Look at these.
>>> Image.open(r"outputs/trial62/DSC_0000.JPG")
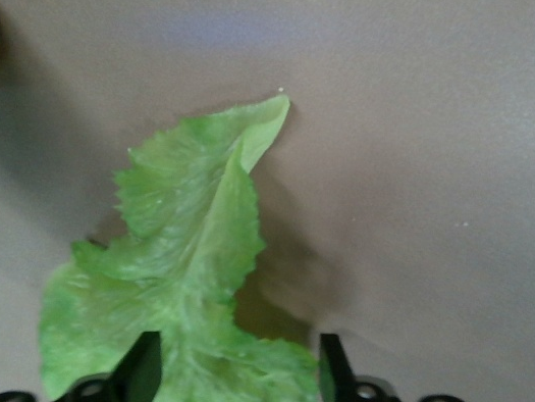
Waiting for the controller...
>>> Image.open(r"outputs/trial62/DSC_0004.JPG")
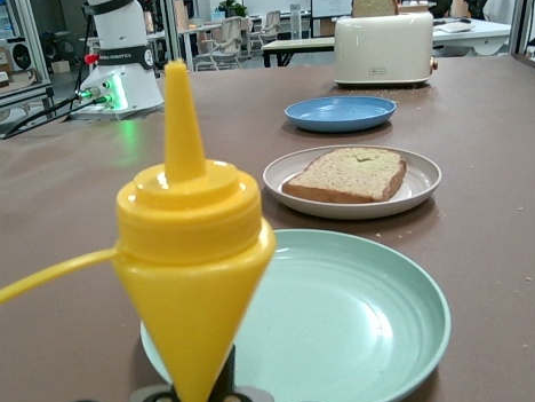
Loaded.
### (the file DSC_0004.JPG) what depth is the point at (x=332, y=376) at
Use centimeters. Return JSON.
{"answer_cm": 25.8}

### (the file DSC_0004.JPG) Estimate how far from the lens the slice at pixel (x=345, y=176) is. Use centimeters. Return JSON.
{"answer_cm": 51.2}

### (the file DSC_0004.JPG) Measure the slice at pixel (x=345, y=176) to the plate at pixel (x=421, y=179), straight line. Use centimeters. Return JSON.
{"answer_cm": 8.7}

